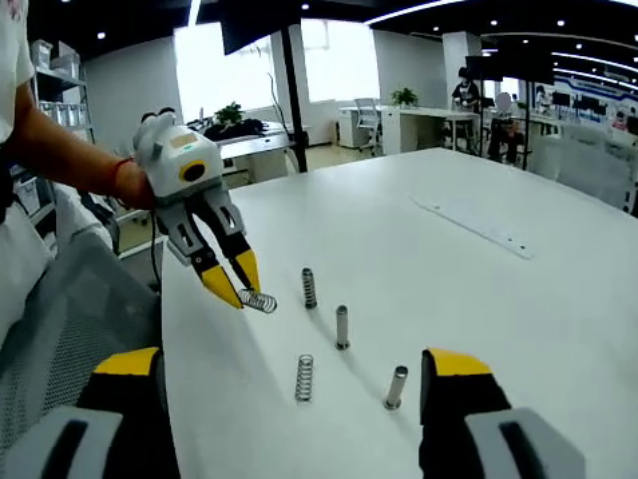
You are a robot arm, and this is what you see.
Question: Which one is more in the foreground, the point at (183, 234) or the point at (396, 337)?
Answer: point at (183, 234)

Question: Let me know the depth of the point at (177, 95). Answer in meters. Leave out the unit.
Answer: 3.63

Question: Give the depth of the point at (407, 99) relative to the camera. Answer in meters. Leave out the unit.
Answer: 3.95

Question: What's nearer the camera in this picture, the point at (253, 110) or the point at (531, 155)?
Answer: point at (531, 155)

